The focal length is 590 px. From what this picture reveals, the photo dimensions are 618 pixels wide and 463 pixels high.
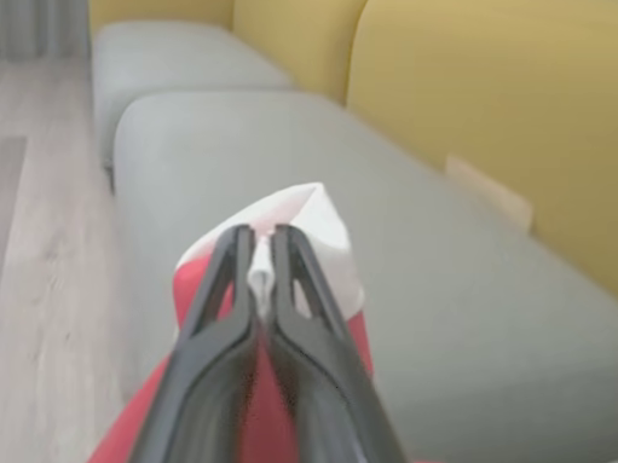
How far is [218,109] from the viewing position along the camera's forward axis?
1.27m

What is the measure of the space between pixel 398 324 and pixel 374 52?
95.0 centimetres

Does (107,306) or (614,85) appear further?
(107,306)

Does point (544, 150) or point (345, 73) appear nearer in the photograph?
point (544, 150)

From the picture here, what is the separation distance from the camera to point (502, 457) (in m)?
0.61

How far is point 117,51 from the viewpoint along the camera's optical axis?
6.140ft

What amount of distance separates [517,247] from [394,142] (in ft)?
1.85

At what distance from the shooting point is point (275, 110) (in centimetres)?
130.1

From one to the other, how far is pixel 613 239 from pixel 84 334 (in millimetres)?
909

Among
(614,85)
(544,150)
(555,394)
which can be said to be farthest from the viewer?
(544,150)

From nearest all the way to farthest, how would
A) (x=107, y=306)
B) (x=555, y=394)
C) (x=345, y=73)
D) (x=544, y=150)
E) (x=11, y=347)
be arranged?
(x=555, y=394) → (x=544, y=150) → (x=11, y=347) → (x=107, y=306) → (x=345, y=73)

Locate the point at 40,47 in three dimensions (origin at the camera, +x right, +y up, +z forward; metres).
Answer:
(-1.514, 1.039, 3.164)

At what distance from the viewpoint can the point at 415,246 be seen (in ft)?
2.60

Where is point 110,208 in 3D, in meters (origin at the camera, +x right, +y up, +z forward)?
(-0.546, 0.063, 1.591)

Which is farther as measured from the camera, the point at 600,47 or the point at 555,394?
the point at 600,47

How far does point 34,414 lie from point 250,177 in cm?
51.8

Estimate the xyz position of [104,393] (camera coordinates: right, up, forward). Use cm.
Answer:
(-34.7, -27.5, 99.6)

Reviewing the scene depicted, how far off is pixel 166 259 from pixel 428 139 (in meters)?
0.67

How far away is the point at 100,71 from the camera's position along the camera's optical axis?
1.80 metres

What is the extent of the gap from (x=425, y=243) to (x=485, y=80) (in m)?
0.42

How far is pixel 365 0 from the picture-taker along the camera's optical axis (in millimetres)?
1521

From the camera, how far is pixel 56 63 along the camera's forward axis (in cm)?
306.0

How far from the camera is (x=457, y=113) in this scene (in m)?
1.14
